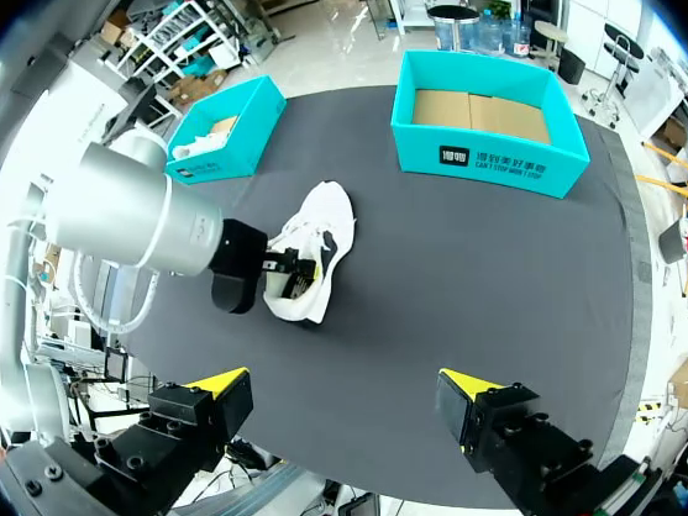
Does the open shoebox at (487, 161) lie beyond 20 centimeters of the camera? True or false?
true
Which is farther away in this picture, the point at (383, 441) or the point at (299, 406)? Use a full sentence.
Of the two, the point at (383, 441) and the point at (299, 406), the farther is the point at (299, 406).
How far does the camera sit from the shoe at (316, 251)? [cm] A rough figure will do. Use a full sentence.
In camera coordinates, the shoe at (316, 251) has a depth of 46 centimeters.
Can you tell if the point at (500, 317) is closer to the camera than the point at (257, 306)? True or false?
true
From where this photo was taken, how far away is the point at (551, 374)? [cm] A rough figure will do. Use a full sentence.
In this image, the depth of the point at (551, 374) is roughly 32 centimeters.
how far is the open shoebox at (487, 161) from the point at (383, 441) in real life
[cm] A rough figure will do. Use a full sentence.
The distance from the point at (383, 441) to the open shoebox at (487, 161) is 55 centimeters.
